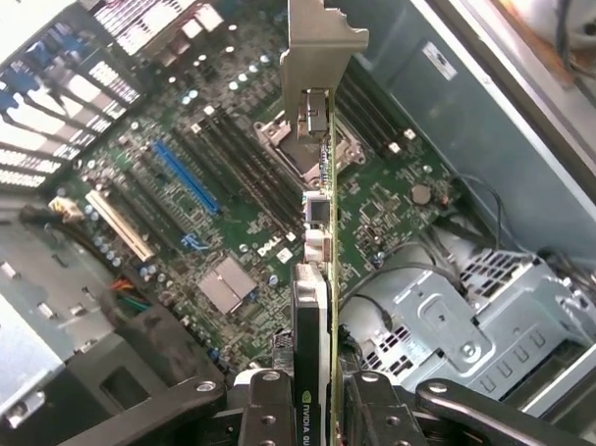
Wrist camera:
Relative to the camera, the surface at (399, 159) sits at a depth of 398 millimetres.
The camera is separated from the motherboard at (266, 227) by 393 millimetres.
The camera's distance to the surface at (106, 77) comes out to 314 millimetres.
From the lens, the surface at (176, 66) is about 381 millimetres away.
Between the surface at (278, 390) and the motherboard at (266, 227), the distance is 300 millimetres.
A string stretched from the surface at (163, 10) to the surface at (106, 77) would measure 78 millimetres.
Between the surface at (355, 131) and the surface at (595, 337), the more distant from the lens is the surface at (355, 131).
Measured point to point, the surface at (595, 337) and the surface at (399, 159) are 222 millimetres apart.
